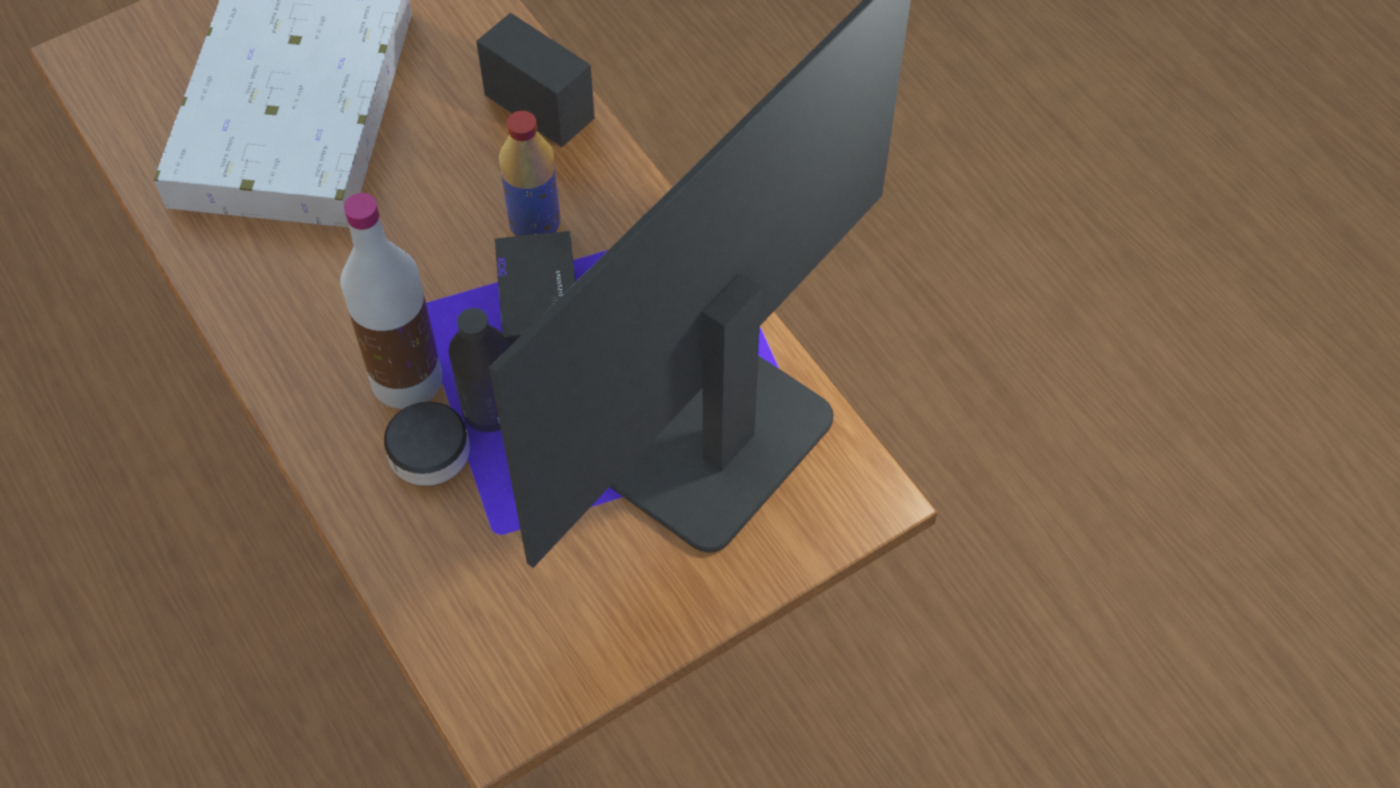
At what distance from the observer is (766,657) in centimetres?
246.0

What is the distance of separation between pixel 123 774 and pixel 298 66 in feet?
3.305

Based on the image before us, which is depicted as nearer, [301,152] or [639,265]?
[639,265]

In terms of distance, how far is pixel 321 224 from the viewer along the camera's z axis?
1.975 metres

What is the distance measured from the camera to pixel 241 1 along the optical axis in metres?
2.080

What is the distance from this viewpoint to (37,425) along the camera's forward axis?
2655 millimetres

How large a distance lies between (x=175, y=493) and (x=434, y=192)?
33.39 inches

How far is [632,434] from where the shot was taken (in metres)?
1.609

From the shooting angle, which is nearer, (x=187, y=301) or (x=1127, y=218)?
(x=187, y=301)

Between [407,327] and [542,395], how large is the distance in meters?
0.379

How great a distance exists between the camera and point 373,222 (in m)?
1.618

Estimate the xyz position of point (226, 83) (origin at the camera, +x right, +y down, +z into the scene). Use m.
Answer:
(-0.543, -0.356, 2.014)

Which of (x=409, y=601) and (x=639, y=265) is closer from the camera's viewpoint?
(x=639, y=265)

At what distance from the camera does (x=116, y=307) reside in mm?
2767

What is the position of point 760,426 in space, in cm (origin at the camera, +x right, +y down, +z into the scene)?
(6.3, 3.4, 182.8)

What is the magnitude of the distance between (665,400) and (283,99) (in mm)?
672

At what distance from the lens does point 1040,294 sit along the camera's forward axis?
9.121ft
